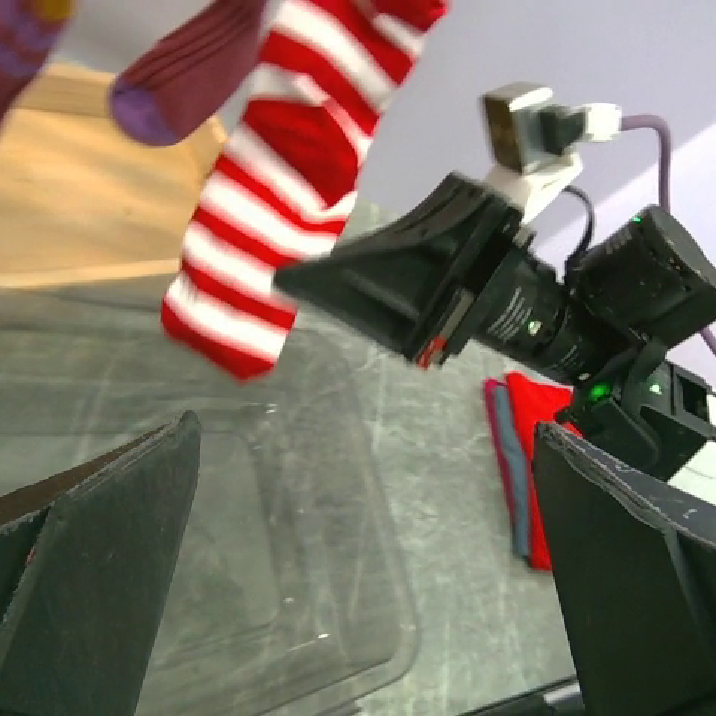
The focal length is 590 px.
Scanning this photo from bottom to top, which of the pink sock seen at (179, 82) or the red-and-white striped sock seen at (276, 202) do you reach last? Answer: The pink sock.
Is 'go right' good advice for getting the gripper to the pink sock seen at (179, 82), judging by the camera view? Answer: No.
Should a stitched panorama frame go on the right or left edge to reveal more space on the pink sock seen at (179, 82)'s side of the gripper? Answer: Left.
